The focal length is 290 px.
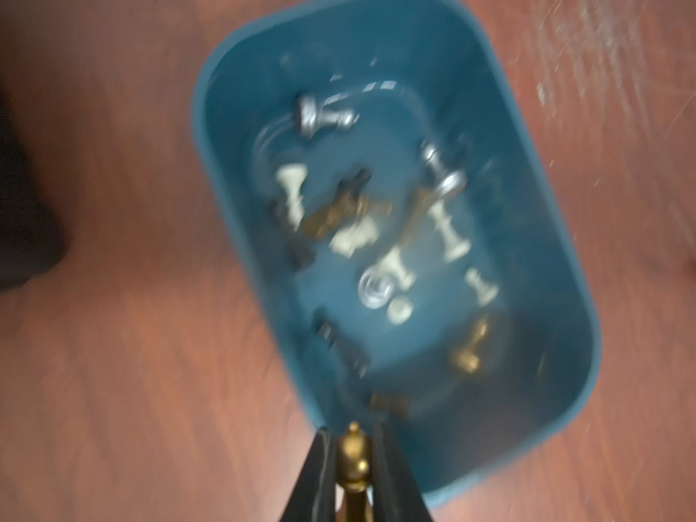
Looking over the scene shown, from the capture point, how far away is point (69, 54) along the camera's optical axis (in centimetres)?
20.8

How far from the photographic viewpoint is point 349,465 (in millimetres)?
83

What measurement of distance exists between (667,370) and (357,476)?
302mm

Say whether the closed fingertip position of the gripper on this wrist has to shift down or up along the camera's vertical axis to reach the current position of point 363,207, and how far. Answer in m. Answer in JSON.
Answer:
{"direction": "up", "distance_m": 0.087}

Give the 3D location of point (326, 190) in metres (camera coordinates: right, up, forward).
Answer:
(-0.015, 0.048, 0.212)

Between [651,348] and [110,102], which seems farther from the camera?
[651,348]

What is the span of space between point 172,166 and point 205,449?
18.6cm

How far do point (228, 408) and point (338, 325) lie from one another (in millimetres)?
94

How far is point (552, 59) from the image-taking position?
235 mm

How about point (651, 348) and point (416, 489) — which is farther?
point (651, 348)

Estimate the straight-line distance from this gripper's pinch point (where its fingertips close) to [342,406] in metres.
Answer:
0.118

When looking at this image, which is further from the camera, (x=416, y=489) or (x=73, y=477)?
(x=73, y=477)

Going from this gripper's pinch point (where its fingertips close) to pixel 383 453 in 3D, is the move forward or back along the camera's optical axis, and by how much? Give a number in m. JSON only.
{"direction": "back", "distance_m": 0.019}

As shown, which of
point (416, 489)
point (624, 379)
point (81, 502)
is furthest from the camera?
point (624, 379)

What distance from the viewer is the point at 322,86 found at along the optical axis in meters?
0.210

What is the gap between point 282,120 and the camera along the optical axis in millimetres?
207

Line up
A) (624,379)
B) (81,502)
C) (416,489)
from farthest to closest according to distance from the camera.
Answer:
(624,379)
(81,502)
(416,489)

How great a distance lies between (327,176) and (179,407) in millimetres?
183

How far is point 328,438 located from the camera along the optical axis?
8.4 cm

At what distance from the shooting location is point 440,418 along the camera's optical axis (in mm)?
198

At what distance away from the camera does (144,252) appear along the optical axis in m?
0.208

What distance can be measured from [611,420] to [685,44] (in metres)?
0.307

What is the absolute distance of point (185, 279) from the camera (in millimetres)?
209

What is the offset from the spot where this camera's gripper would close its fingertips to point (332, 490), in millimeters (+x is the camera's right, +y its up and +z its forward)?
(-7, 0, -26)

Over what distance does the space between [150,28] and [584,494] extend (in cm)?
46.4

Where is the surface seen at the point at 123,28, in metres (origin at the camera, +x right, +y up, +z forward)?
(-0.158, 0.154, 0.213)

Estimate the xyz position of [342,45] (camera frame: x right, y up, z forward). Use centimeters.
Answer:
(-0.3, 13.5, 19.7)
